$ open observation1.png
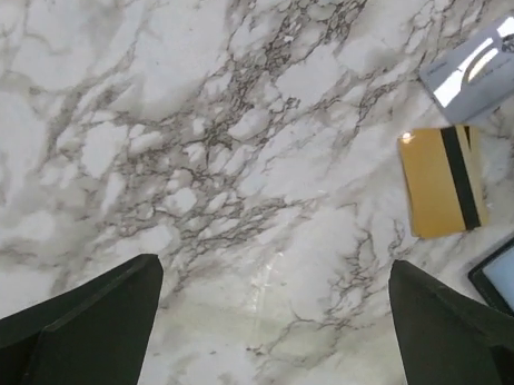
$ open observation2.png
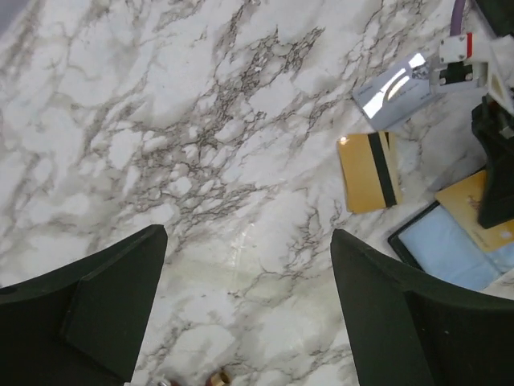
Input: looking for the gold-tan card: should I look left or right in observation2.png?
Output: right
